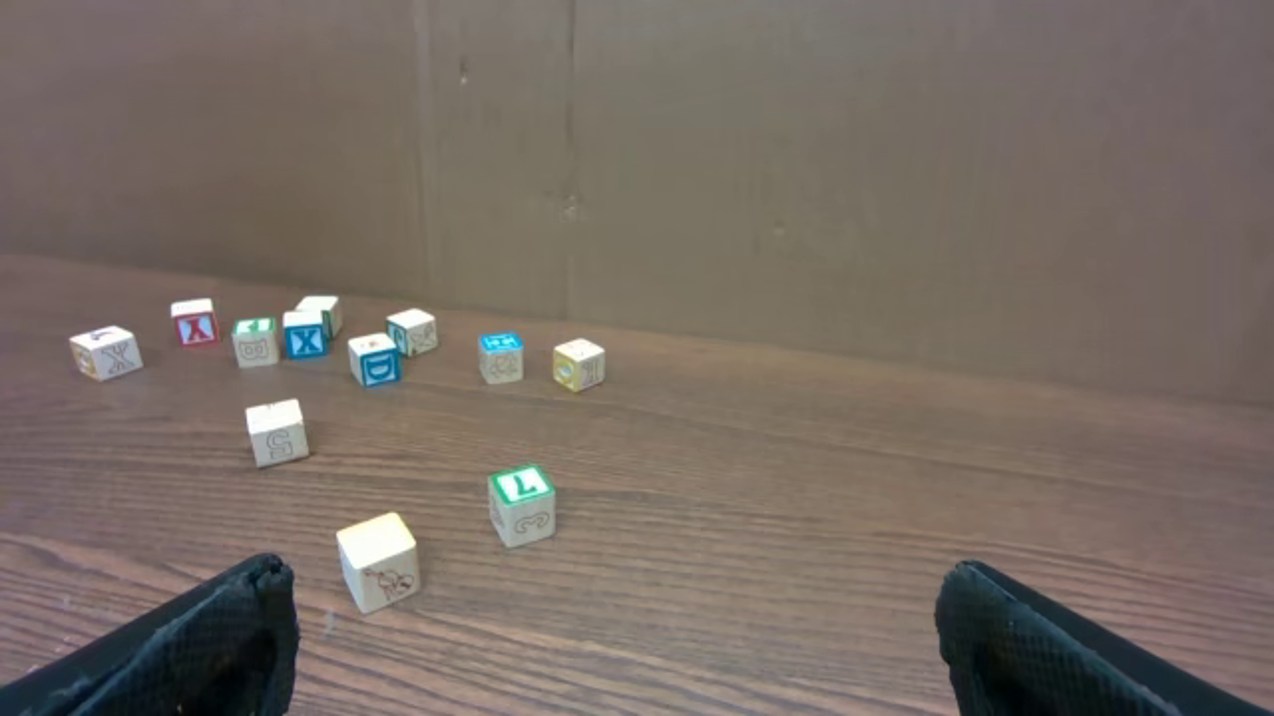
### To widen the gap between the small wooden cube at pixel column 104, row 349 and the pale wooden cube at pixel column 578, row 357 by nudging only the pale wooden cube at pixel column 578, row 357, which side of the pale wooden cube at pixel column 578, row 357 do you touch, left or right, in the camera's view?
Left.

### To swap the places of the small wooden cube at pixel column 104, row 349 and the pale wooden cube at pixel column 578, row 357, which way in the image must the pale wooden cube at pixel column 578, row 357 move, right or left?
Left.

